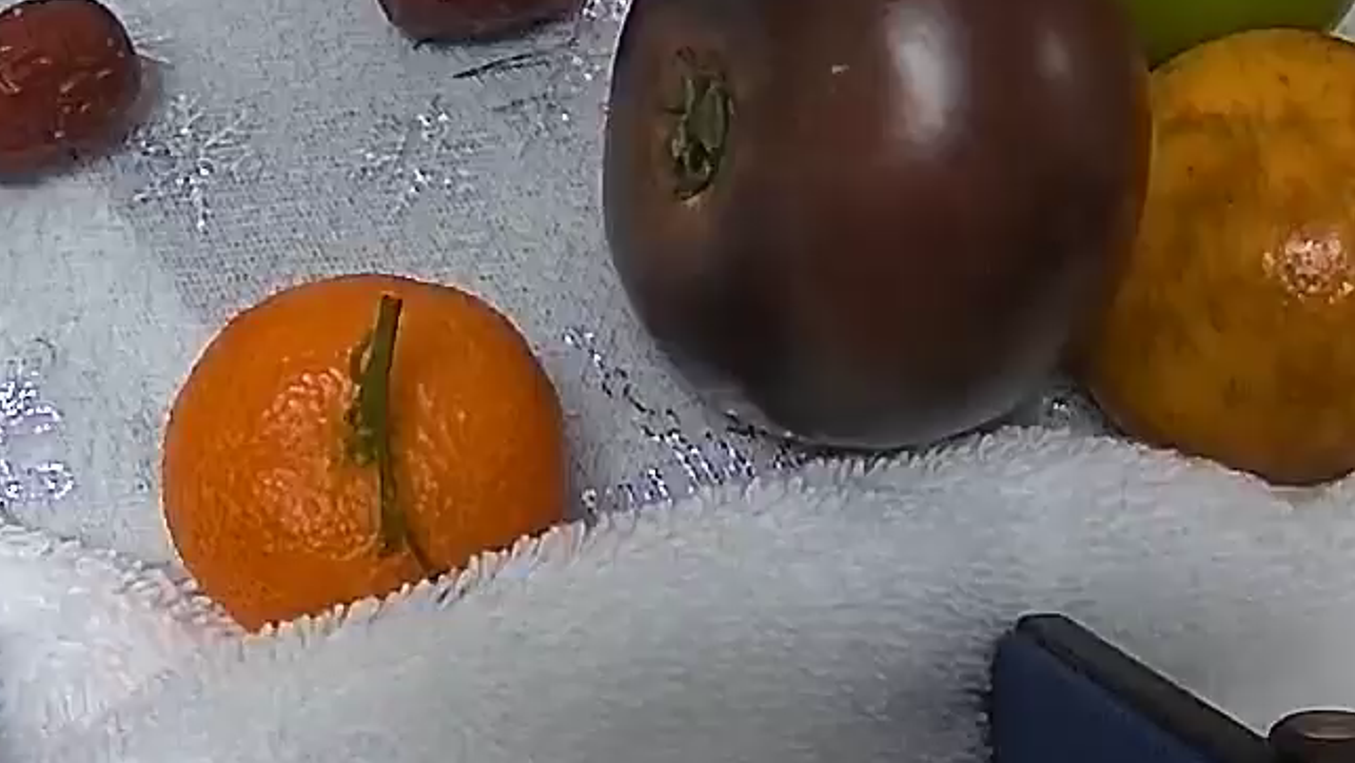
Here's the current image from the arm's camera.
If I pad the canvas so the tangerine @ column 361, row 433 ends up centred, which side needs the extra padding, right or left?
Answer:
Left.
If the tangerine @ column 361, row 433 tows the dark purple fruit @ column 875, row 148 behind it, which way is the pair heading in the image, right or left?
Answer:
Left.
